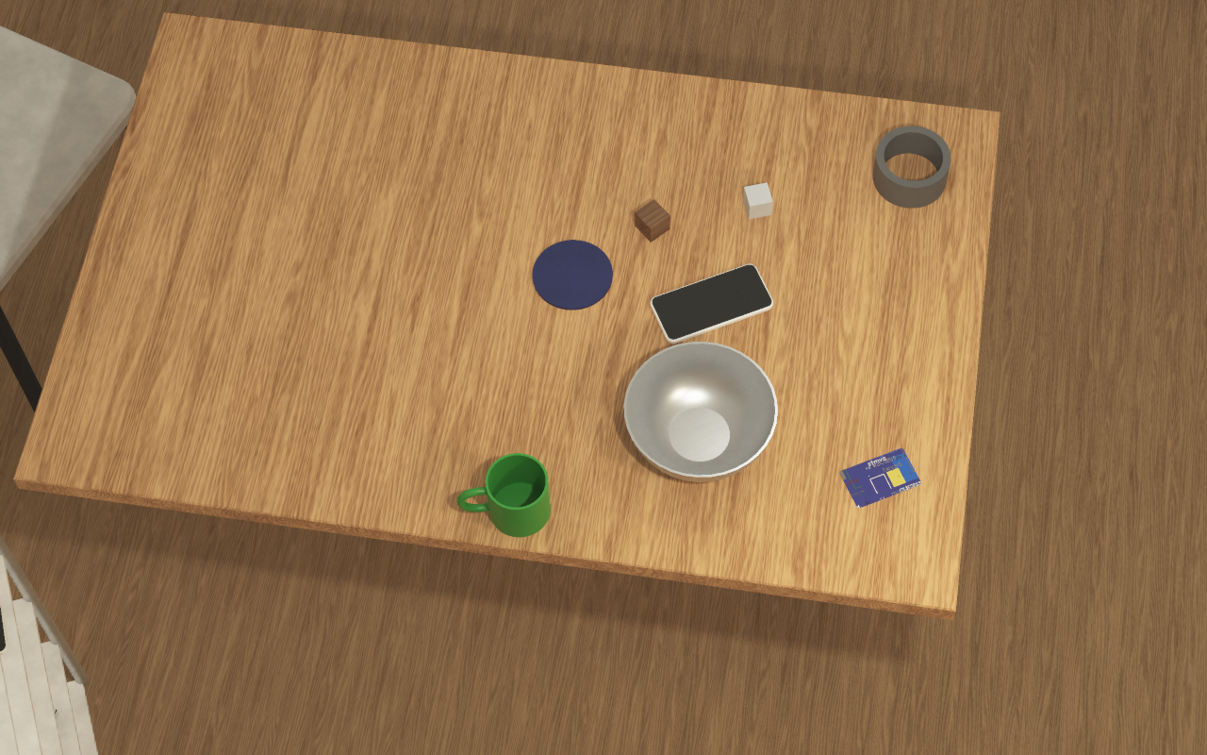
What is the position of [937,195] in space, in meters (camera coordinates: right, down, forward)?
(0.434, -0.236, 2.848)

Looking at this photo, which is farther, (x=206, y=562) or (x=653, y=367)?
(x=206, y=562)

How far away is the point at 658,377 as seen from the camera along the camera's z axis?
2.691 metres

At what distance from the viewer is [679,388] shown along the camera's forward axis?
270.8cm

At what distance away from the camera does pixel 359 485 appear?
8.758 feet

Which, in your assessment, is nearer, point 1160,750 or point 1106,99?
point 1160,750

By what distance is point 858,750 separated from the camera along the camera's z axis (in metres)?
3.326

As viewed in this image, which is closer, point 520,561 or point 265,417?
point 265,417

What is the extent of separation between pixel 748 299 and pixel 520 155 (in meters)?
0.373

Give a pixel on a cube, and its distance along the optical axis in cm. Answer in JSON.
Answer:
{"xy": [652, 220], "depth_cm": 280.9}

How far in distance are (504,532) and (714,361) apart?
0.333 meters

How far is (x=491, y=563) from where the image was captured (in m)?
3.486

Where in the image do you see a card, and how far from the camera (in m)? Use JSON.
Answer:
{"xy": [880, 478], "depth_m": 2.662}

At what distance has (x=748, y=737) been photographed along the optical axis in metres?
3.339

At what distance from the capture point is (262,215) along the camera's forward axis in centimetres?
286.1

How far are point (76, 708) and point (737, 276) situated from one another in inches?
51.29

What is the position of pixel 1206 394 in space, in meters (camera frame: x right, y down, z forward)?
(0.993, 0.027, 3.612)

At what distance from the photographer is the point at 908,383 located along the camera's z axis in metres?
2.725

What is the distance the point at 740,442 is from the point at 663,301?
22.1 cm
